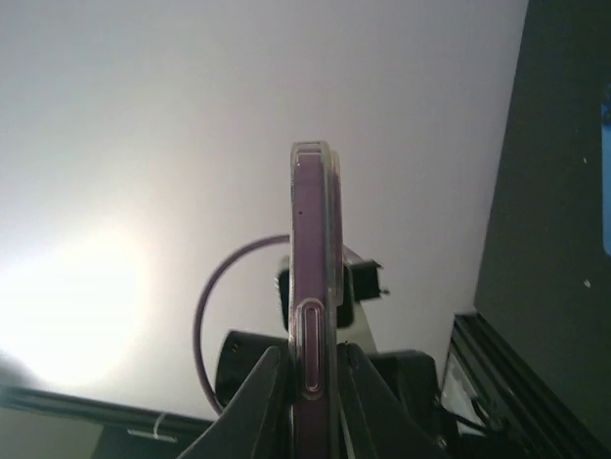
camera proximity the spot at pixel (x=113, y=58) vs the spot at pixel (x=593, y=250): the spot at pixel (x=593, y=250)
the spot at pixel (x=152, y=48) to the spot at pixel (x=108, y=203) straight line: 273 millimeters
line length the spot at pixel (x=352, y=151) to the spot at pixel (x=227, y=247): 270 millimeters
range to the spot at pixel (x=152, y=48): 615 millimeters
